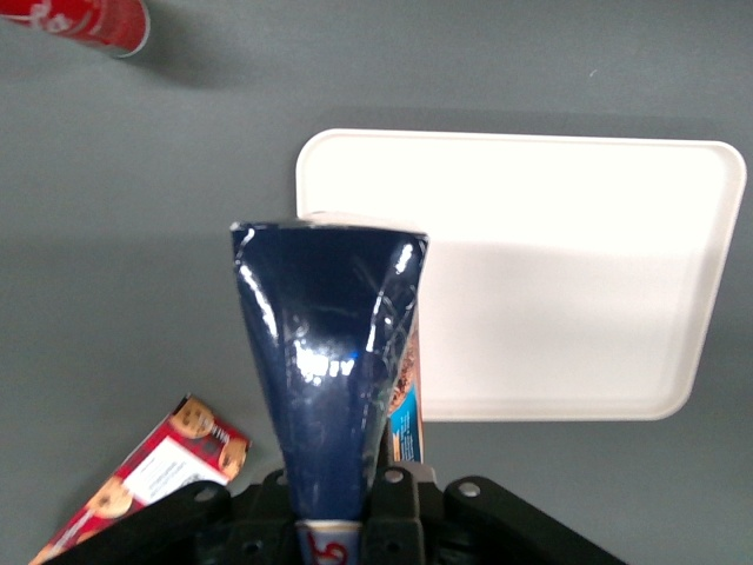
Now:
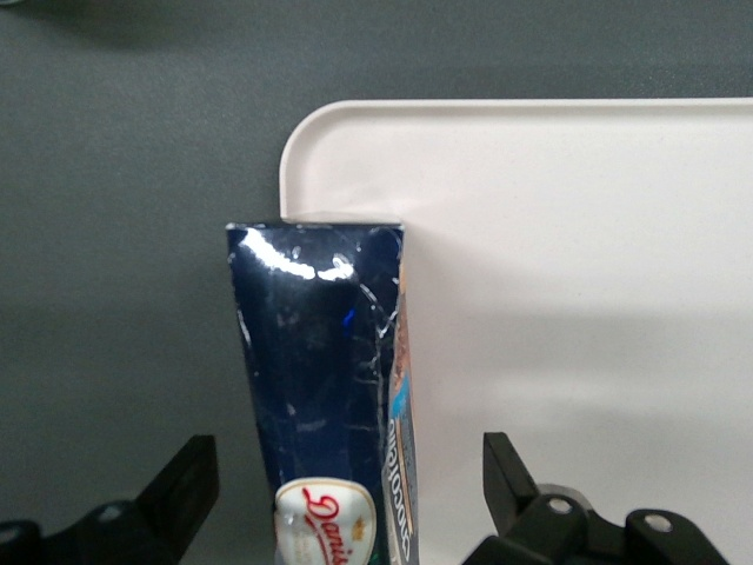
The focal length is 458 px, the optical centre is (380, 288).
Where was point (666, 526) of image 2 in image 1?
on the gripper
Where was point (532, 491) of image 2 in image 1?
on the gripper
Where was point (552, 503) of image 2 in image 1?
on the gripper
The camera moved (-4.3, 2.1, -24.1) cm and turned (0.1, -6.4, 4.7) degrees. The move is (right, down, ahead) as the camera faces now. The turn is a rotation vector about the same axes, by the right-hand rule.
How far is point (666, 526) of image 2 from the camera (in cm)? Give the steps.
In image 1: it moves with the camera, so can't triangulate
Depth ≈ 9.2 cm
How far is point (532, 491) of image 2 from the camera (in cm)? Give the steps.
In image 1: it moves with the camera, so can't triangulate
Depth ≈ 11.2 cm
